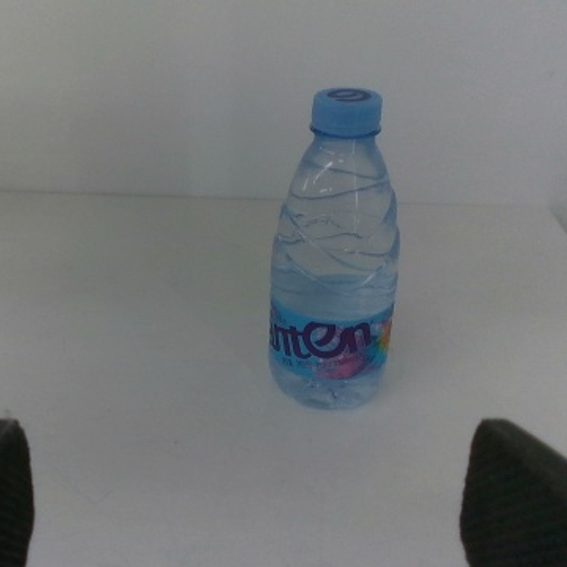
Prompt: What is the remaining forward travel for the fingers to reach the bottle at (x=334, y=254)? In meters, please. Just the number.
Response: 0.226

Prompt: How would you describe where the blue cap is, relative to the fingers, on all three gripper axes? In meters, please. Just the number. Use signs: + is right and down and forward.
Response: (0.053, -0.038, 0.221)

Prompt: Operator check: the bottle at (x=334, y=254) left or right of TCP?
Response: right

